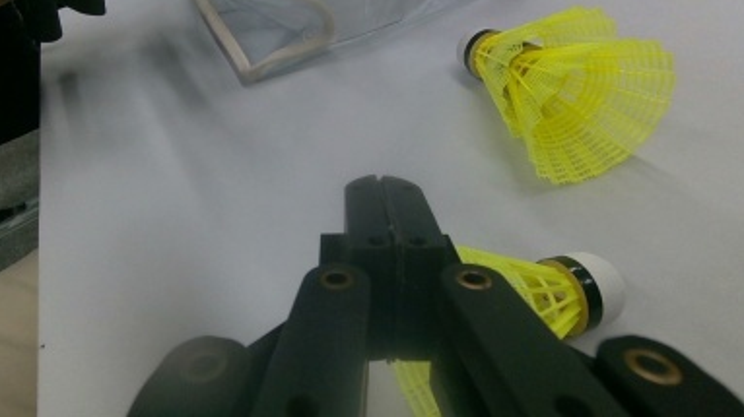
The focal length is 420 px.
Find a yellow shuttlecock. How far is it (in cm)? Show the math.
Location: (577, 82)
Opposite edges: (541, 20), (630, 154)
Apparent span = √((630 - 541)² + (154 - 20)²) = 161 px
Actual span ≈ 7.4 cm
Depth = focal length × actual span / apparent span = 420 × 7.4 / 161 = 19.3 cm
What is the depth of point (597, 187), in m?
0.189
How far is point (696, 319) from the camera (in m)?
0.147
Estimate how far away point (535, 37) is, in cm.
19.9
